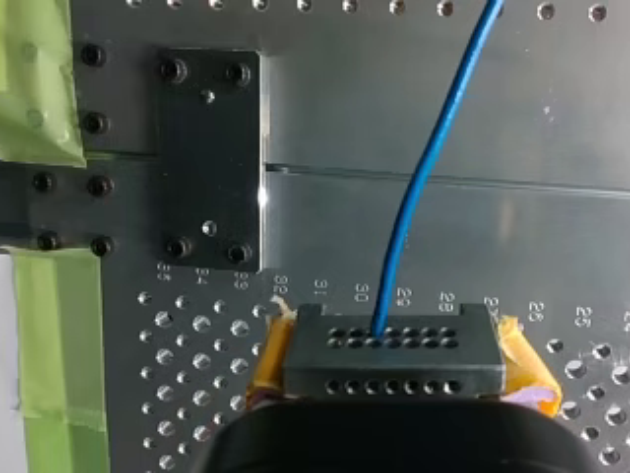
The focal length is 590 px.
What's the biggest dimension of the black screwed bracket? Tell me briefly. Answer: It measures roughly 3.8 inches.
